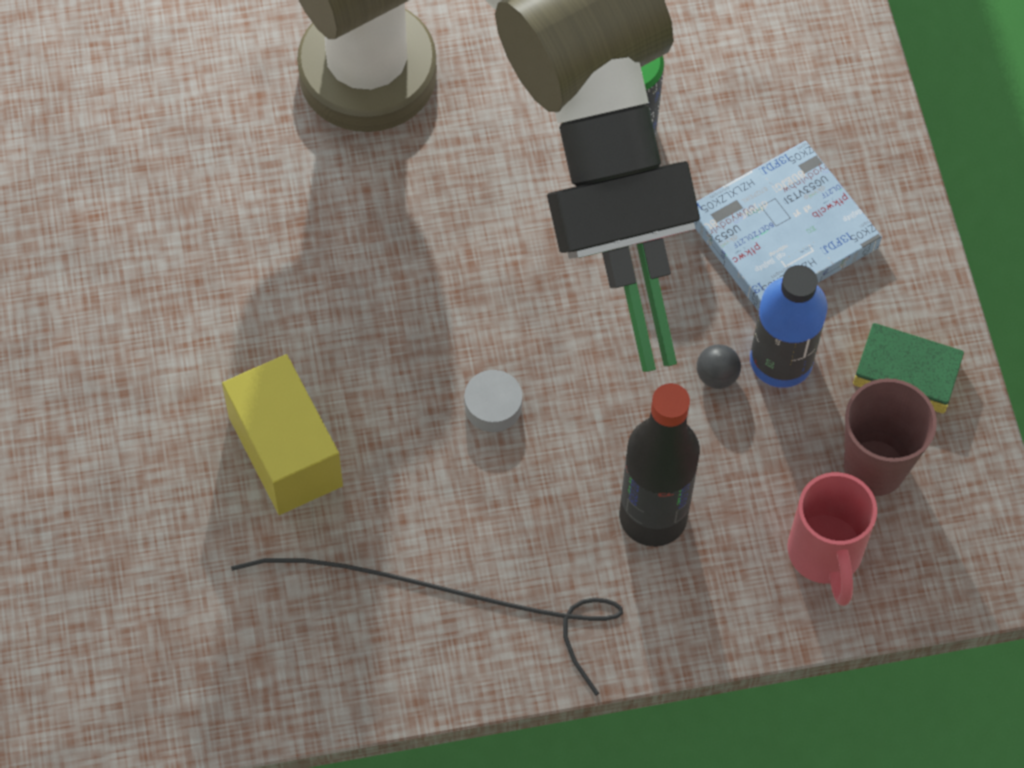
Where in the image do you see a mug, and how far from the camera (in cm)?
(832,531), 222.3 cm

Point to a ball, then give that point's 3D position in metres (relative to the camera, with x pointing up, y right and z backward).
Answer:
(718, 366), at (0.015, 0.181, -2.253)

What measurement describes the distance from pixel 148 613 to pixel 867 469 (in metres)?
0.624

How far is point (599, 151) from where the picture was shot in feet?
6.683

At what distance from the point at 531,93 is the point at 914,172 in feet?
1.536

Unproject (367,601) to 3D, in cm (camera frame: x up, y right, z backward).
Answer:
(-18.6, -12.4, -219.4)

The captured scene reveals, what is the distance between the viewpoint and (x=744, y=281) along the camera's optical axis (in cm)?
231.3

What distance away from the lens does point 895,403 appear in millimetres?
2206

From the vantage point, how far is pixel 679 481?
2.100 meters

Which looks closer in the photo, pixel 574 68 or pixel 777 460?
pixel 574 68

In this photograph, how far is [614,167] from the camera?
80.18 inches

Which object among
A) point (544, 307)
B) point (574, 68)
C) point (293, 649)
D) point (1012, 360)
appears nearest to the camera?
point (574, 68)

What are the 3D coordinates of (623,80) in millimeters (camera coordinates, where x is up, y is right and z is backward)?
(241, 88, -2036)

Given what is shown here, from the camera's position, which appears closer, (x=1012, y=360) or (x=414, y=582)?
(x=414, y=582)

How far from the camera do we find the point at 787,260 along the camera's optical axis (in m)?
2.318

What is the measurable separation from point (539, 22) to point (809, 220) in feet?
1.427

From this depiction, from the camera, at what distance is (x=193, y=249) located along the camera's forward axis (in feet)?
7.684

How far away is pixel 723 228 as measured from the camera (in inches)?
91.82

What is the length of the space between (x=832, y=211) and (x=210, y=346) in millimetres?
577
